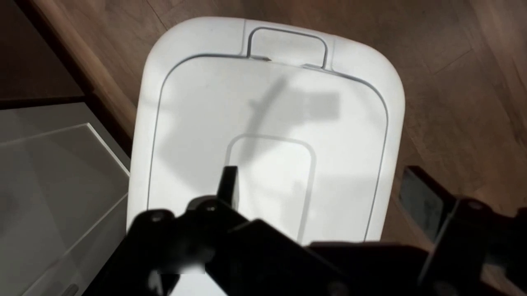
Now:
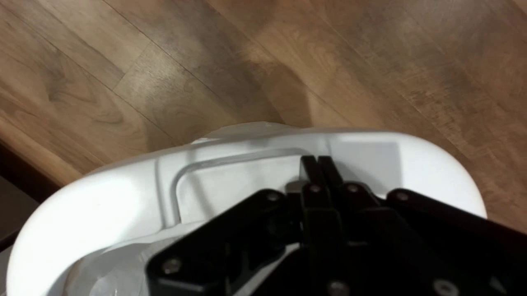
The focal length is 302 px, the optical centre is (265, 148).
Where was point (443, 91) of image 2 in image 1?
[418, 99]
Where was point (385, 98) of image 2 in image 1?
hidden
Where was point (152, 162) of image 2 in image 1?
[243, 19]
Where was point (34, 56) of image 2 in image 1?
out of view
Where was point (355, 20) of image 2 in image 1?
[367, 21]
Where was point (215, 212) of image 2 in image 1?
[268, 54]
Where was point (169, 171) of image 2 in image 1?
[250, 27]
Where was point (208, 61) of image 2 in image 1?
[243, 17]
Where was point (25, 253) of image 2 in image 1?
[165, 44]
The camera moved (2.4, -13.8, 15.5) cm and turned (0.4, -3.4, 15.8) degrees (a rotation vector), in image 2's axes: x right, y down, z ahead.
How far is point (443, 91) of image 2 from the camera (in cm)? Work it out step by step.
In image 1: (418, 99)
Lens distortion: small
Corrected for the turn = (418, 99) rotated by (-0.4, 3.4, -15.8) degrees = (421, 56)
Parallax in y = 56 − 91 = -35 px
Pixels from centre = 56 − 148 = -92 px
Depth = (focal length × move down − pixels from centre × move ahead) / parallax = (302 × (-13.8) − (-92) × 15.5) / (-35) = (-4167.6 − (-1426)) / (-35) = -2741.6 / (-35) = 78.3 cm
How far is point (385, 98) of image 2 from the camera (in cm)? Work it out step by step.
In image 1: hidden, so can't triangulate
Depth ≈ 77.1 cm
